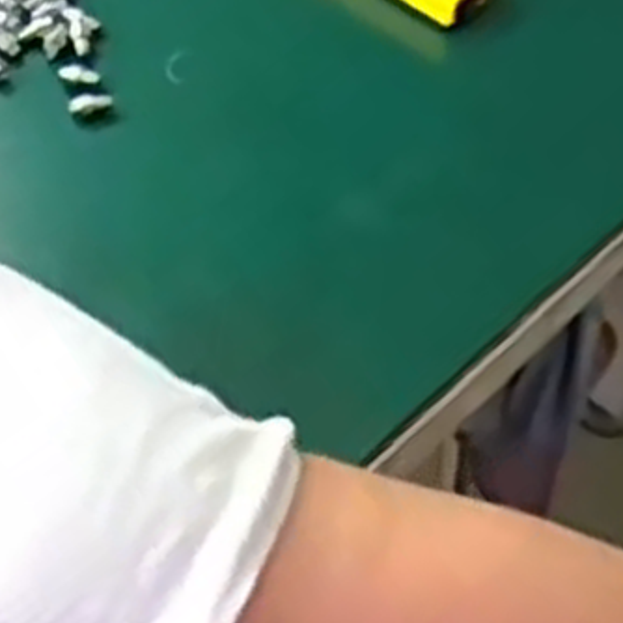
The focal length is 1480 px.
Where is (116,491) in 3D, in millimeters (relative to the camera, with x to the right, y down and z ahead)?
(-30, 28, 227)

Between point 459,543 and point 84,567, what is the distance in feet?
0.22

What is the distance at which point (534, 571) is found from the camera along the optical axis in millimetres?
256

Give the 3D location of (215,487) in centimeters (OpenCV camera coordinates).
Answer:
(-1.5, 2.7, 23.2)

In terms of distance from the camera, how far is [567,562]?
260mm

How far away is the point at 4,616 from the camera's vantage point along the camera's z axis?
22.3 centimetres

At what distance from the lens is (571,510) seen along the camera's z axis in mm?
1209

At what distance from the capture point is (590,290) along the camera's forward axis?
34.7cm

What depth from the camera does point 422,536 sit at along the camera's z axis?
0.824 feet

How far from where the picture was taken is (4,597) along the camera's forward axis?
0.22 m

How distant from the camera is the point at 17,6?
1.220 feet

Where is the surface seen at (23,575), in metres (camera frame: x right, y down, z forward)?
(-0.043, 0.040, 0.223)

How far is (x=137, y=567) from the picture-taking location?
0.23m
